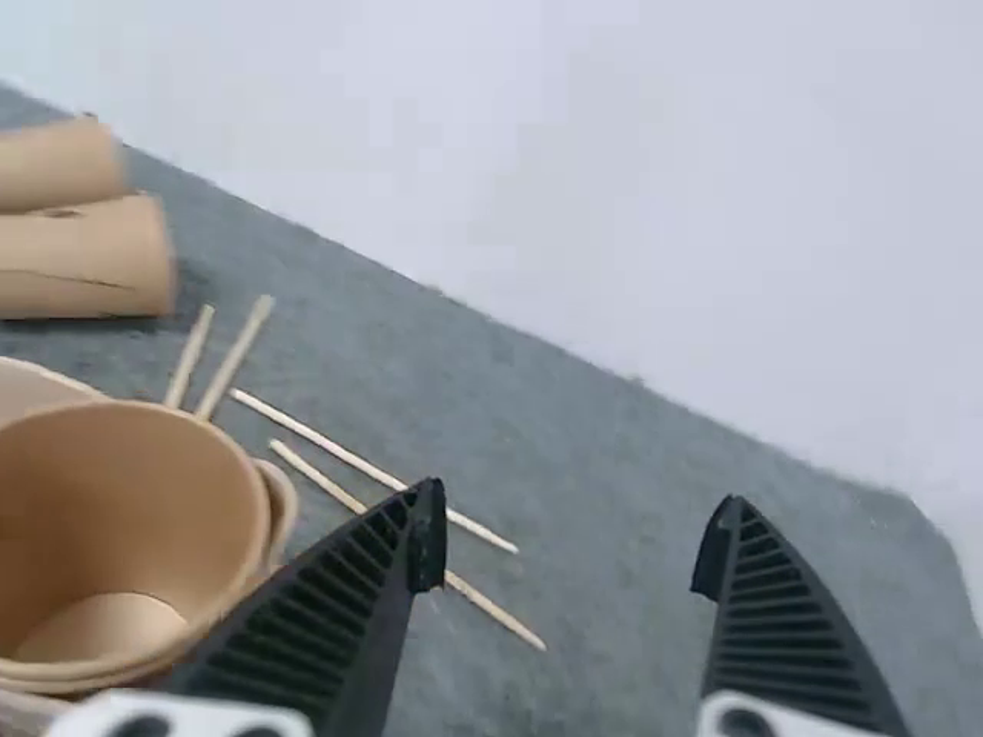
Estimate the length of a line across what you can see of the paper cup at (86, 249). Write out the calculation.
Physical size ≈ 6.3 cm
Opposite edges: (85, 206), (88, 316)
Size in pixels = √((88 - 85)² + (316 - 206)²) = 110 px
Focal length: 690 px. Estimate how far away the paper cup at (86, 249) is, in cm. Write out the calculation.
Depth = focal length · physical size / size in pixels = 690 · 6.3 / 110 = 39.5 cm
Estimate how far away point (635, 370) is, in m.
0.599
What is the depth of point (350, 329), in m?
0.498
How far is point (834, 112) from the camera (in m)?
0.456
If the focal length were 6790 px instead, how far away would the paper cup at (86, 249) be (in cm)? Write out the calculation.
Depth = focal length · physical size / size in pixels = 6790 · 6.3 / 110 = 388.9 cm
